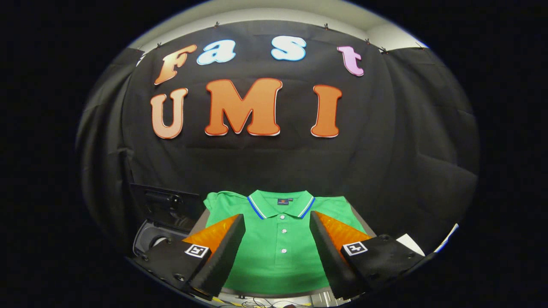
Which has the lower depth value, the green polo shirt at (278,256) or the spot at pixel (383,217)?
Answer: The green polo shirt at (278,256) is closer to the camera.
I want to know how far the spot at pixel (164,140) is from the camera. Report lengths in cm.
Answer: That's 62.5 centimeters.
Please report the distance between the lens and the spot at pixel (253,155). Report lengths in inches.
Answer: 28.1 inches from the camera.
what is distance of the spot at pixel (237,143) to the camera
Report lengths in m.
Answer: I'd say 0.686 meters.
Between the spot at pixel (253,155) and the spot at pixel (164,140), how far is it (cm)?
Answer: It's about 58.7 centimeters.
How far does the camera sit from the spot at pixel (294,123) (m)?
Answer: Around 0.681 meters.
